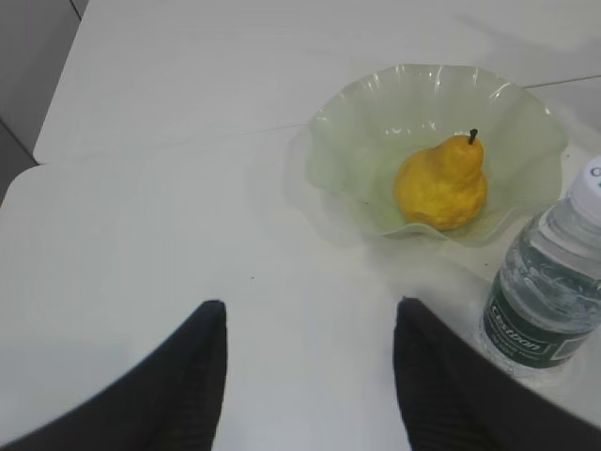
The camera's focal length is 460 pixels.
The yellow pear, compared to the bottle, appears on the left side in the image.
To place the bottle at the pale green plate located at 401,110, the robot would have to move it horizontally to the left in the image.
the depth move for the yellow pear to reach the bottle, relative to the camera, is closer
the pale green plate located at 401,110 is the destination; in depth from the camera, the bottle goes farther
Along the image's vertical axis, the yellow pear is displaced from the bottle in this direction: up.
